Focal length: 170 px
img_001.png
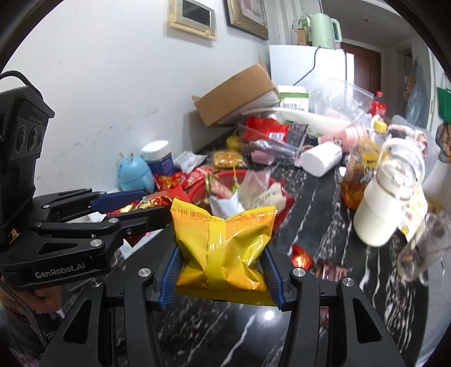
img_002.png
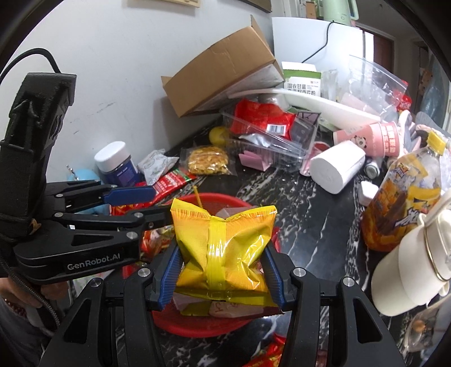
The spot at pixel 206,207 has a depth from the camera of 235 millimetres.
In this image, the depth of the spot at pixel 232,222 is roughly 100 millimetres.
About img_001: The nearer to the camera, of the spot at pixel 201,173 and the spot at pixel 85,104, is the spot at pixel 85,104.
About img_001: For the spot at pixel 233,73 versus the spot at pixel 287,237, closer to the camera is the spot at pixel 287,237.
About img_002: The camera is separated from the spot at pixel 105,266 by 72 millimetres.
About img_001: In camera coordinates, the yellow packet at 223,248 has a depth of 87 millimetres.
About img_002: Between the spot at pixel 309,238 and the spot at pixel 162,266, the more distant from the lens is the spot at pixel 309,238.
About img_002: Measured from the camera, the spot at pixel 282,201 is 288 millimetres away.
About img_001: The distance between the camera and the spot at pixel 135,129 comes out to 393 millimetres.
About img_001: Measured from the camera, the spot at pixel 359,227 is 246 millimetres away.
